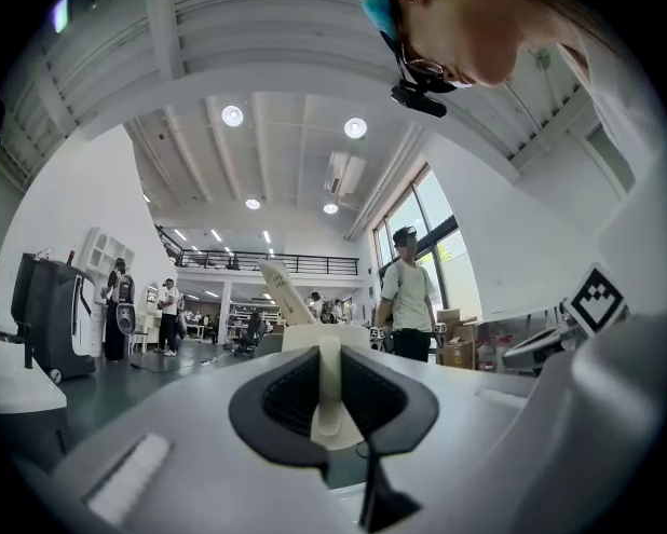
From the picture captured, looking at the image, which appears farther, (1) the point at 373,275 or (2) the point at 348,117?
(1) the point at 373,275

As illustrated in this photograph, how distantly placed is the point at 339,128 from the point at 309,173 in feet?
6.589

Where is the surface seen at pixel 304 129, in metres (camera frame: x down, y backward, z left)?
(-4.092, -3.975, 0.826)

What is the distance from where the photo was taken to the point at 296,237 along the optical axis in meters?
7.112

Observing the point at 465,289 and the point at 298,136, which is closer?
the point at 465,289

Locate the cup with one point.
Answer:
[318,338]

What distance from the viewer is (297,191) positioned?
652.3cm

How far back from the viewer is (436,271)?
3.343m

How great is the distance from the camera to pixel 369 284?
620.4cm

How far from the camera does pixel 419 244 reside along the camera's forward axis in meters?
3.929

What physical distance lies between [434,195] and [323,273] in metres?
4.821

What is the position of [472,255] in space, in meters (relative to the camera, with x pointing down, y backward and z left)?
(-0.204, -2.277, -2.334)

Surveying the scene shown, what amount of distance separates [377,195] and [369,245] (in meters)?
1.991

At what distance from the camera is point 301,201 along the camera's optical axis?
6883 millimetres

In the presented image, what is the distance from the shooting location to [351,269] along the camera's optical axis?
23.895ft

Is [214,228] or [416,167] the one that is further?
[214,228]

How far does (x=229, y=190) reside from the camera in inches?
237.41

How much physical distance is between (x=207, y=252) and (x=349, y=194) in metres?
6.302
